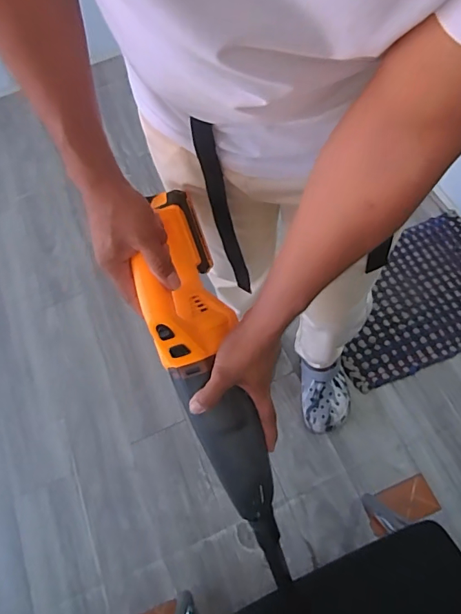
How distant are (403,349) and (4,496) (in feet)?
3.393

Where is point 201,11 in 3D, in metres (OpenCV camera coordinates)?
(-0.015, -0.153, 0.232)

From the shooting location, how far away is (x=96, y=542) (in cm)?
98.8

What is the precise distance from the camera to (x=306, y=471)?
41.88 inches

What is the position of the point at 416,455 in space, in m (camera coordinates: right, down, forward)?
(0.432, 0.345, 1.039)

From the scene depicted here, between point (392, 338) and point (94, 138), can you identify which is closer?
point (94, 138)

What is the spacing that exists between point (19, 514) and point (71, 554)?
16.0 cm

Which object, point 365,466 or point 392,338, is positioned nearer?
point 365,466

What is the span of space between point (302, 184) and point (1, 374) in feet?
3.414

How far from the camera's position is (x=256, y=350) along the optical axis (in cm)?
48.7

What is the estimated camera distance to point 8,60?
1.239 ft

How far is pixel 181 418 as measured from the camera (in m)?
1.099

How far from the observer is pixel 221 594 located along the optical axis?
35.73 inches

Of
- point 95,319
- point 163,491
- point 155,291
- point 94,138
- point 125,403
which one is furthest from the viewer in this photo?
point 95,319

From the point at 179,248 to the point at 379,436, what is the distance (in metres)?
0.758

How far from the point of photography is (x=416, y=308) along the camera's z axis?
3.918 feet

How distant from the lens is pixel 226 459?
1.791ft

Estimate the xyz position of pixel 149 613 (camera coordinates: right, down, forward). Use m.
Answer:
(-0.164, 0.622, 0.907)

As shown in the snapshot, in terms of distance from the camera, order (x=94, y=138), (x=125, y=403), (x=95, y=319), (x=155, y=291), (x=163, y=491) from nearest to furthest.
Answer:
(x=94, y=138), (x=155, y=291), (x=163, y=491), (x=125, y=403), (x=95, y=319)

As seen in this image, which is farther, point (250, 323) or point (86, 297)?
point (86, 297)

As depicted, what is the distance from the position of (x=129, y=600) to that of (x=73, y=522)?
0.676ft

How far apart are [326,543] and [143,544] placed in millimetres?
401

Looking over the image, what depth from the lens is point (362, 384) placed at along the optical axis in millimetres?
1119
